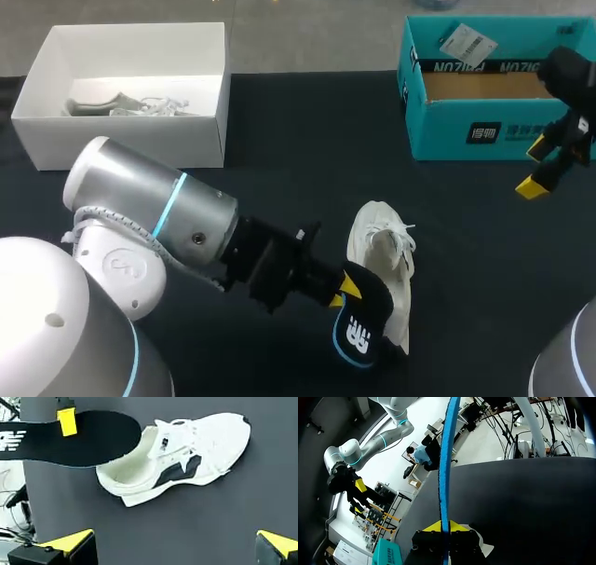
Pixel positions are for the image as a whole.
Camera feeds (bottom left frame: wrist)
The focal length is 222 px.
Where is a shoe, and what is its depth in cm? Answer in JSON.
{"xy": [187, 453], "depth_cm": 35.9}
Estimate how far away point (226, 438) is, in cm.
38.5
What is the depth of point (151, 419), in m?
0.492
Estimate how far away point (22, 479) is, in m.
1.449
